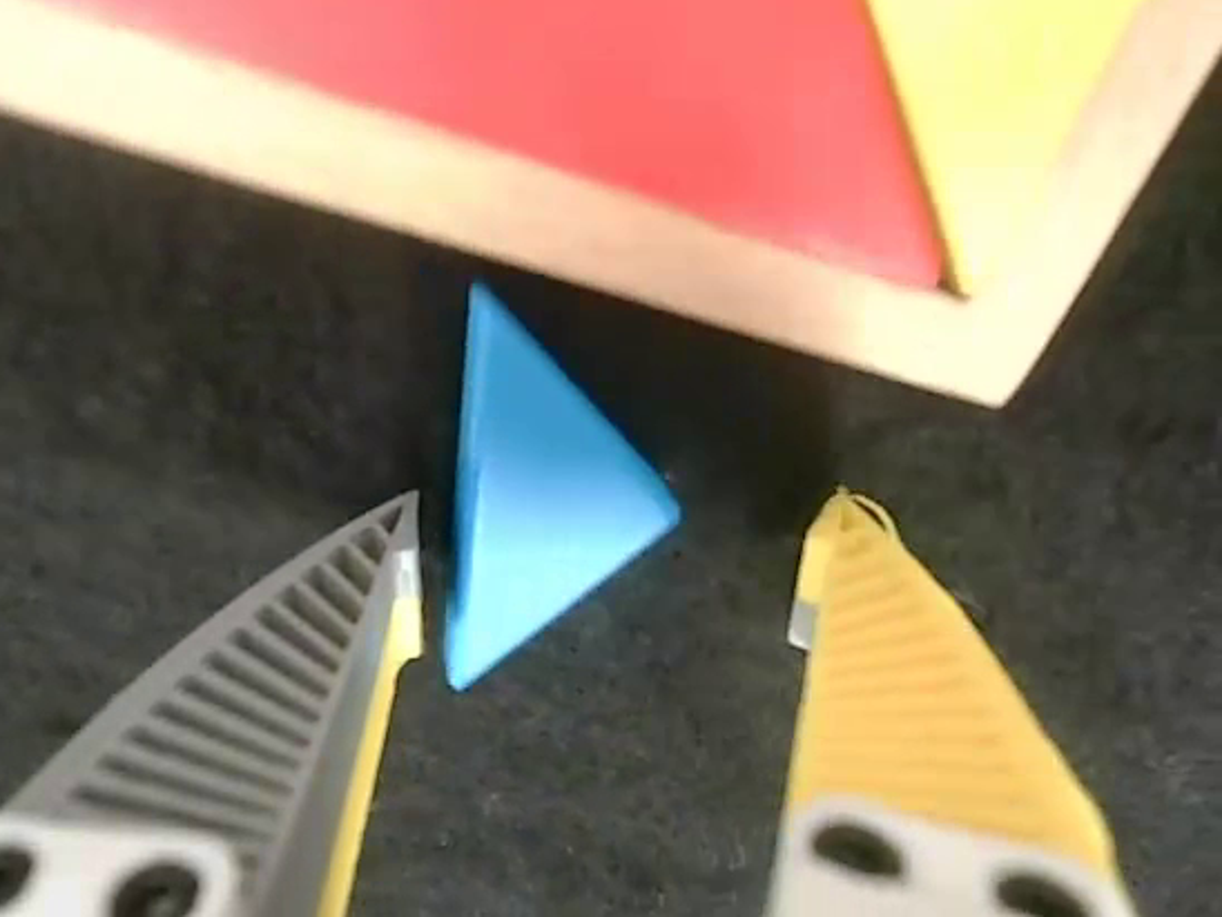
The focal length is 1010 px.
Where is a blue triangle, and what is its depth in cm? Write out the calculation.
Pixel: (545, 496)
Edge pixels: (458, 485), (674, 500)
Size in the image = sqrt((674 - 458)^2 + (500 - 485)^2) = 217 px
True size ≈ 2.5 cm
Distance from the camera = focal length * true size / size in the image = 1010 * 2.5 / 217 = 11.6 cm
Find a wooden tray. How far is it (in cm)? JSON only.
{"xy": [467, 201], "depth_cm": 10.3}
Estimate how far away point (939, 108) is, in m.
0.099
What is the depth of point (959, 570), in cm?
12.6
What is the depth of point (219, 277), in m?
0.111
